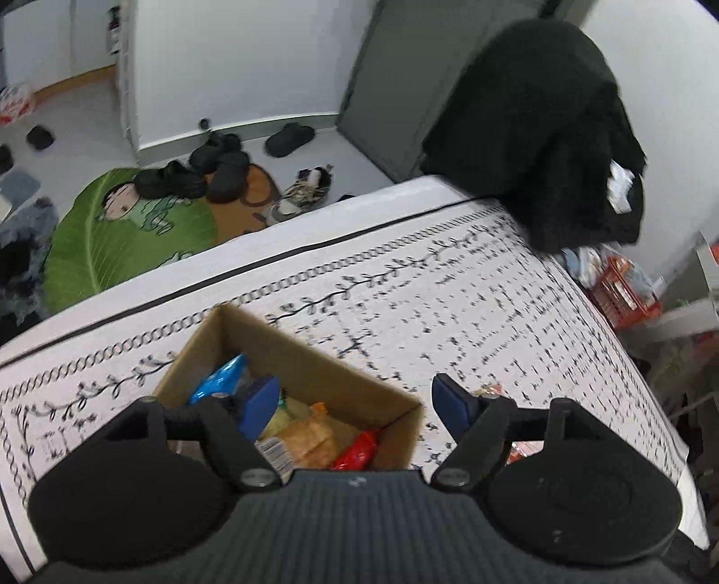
**Report the depth difference of the point at <458, 345> with respect to the blue packet at <218, 380>.
(A) 0.12m
(B) 0.24m**
(A)

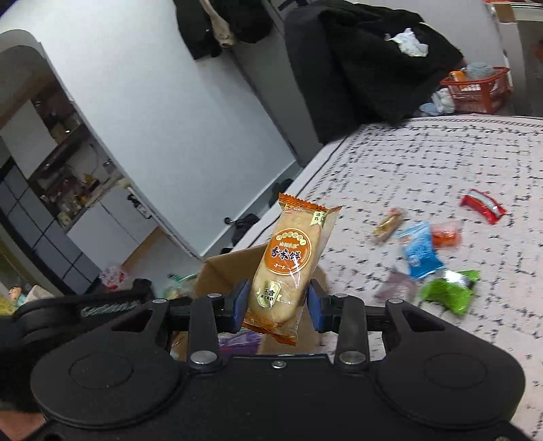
**Report the depth difference of the black coat at <367, 68> with respect to the green packet at <449, 288>.
(A) 0.40m
(B) 0.27m**
(B)

